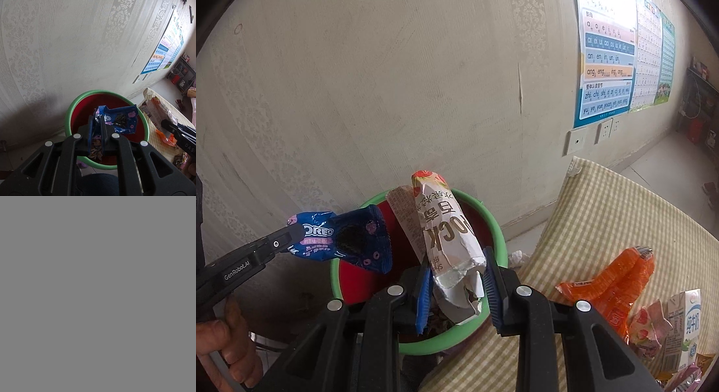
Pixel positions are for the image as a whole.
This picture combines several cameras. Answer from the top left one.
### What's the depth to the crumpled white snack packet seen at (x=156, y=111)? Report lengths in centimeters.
16.7 centimeters

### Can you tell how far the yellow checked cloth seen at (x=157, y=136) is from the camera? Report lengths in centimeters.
27.7 centimeters

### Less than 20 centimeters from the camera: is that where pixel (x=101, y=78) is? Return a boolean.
false

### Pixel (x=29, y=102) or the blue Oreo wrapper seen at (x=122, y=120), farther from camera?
pixel (x=29, y=102)

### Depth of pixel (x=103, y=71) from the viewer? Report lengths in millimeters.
368 millimeters

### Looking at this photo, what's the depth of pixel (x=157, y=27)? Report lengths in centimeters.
29.2 centimeters

